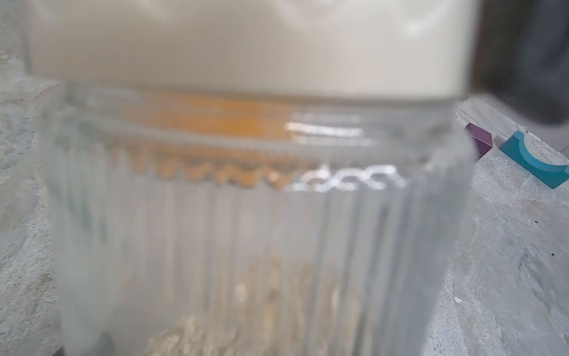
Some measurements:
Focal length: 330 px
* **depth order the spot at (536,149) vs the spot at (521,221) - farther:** spot at (536,149)
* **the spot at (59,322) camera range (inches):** 7.2
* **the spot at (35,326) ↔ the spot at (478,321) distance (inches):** 12.6
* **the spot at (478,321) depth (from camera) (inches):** 11.9
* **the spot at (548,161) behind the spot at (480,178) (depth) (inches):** 3.8
